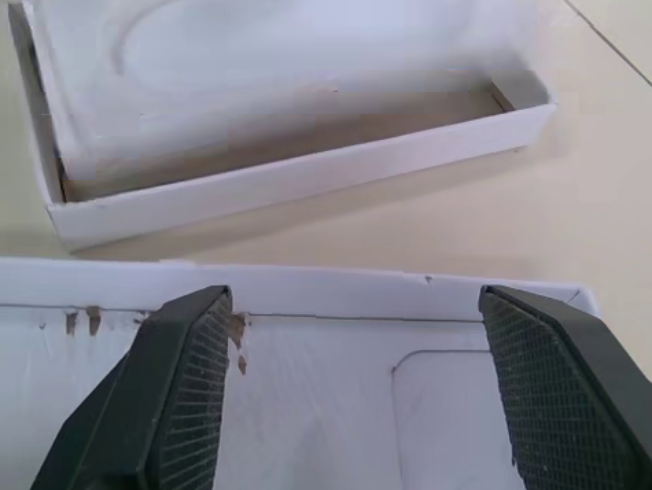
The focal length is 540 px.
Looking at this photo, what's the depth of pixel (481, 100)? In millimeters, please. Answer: Roughly 230 mm.
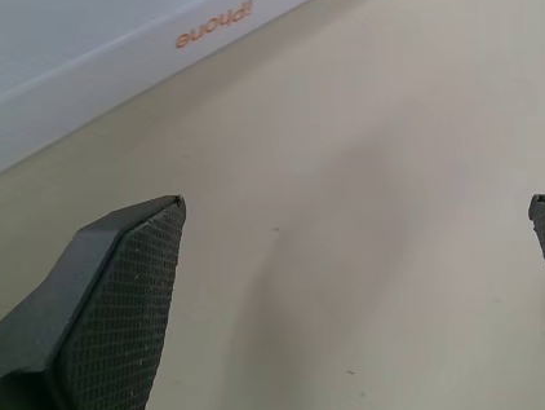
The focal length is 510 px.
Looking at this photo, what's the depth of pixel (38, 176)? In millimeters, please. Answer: Roughly 148 mm.
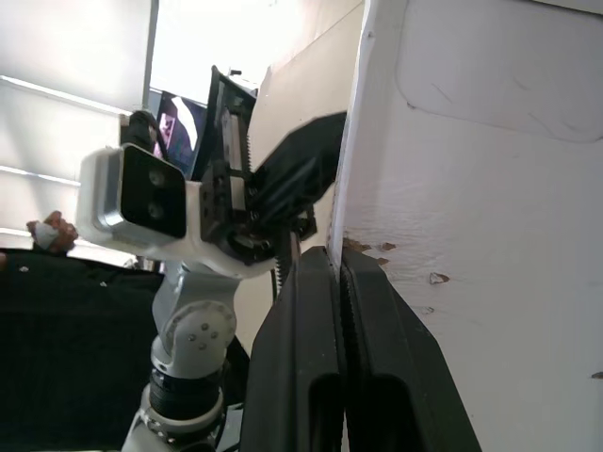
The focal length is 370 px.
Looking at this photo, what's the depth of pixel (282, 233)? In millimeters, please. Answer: Roughly 186 mm.
